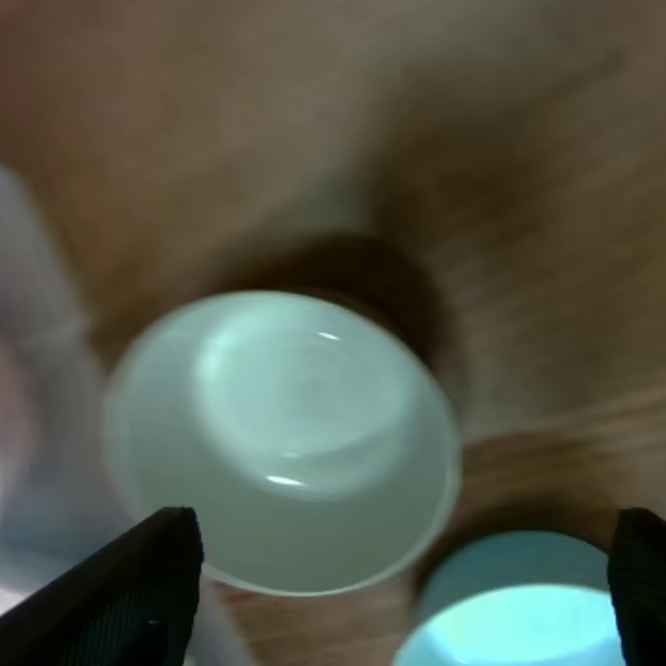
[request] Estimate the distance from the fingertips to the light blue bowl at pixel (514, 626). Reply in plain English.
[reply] Measured from the fingertips, the light blue bowl at pixel (514, 626) is 22.8 cm away.
